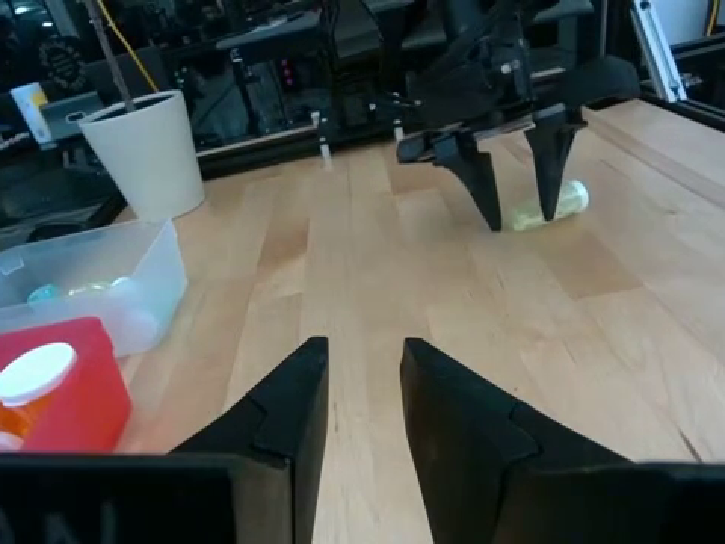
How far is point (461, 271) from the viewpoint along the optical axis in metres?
0.37

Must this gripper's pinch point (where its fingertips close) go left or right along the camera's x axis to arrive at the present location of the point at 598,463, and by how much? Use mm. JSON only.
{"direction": "right", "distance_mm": 27}

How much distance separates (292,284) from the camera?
15.68 inches

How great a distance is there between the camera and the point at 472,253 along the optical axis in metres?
0.39

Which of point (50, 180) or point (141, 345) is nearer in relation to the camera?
point (141, 345)

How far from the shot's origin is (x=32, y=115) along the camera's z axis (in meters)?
1.73

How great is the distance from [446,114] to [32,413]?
0.34 metres

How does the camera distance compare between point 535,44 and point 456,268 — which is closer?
point 456,268

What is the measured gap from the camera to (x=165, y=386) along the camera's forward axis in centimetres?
32.0

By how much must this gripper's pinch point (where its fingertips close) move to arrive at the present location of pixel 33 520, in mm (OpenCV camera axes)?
(-25, -2, -77)

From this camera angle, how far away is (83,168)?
3030mm

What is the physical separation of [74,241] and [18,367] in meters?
0.21

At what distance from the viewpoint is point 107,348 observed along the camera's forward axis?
284 mm

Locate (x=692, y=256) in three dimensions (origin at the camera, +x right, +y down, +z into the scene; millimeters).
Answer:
(213, -10, 334)

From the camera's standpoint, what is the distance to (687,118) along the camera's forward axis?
0.55 meters

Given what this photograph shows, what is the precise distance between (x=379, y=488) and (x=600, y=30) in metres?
0.68

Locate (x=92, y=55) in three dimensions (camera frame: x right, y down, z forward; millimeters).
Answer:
(-1445, -1161, 2495)

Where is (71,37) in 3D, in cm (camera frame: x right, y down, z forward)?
(-159.2, -128.6, 253.8)

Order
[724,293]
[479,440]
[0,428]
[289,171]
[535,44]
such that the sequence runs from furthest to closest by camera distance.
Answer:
[535,44] > [289,171] > [724,293] > [0,428] > [479,440]

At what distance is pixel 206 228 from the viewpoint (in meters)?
0.53

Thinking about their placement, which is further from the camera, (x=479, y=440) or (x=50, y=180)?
(x=50, y=180)

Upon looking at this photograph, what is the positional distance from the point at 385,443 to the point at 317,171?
0.43 metres

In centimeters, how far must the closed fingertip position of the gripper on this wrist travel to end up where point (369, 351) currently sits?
20.5

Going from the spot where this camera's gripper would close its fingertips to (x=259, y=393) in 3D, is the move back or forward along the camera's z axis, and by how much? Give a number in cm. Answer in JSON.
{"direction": "back", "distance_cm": 3.5}

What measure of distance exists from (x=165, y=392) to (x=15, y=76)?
3.24 meters

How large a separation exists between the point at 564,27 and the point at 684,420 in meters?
0.88

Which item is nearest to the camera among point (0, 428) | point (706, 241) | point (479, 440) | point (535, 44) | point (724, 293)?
point (479, 440)
